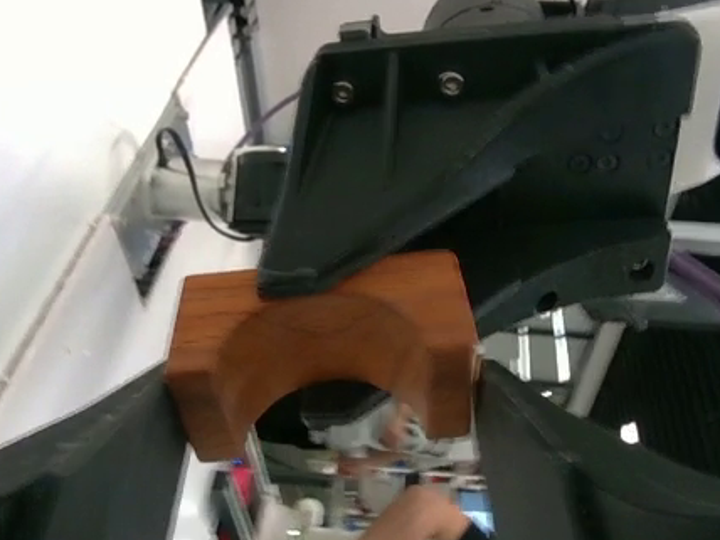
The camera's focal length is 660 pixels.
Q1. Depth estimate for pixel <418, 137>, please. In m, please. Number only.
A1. 0.169

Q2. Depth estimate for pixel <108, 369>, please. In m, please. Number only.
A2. 0.606

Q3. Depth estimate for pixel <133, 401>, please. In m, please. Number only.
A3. 0.114

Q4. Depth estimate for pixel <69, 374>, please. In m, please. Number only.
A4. 0.537

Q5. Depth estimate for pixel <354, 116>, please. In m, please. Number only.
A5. 0.182

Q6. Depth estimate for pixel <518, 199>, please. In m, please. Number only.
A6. 0.200

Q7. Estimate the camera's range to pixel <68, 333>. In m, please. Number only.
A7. 0.531

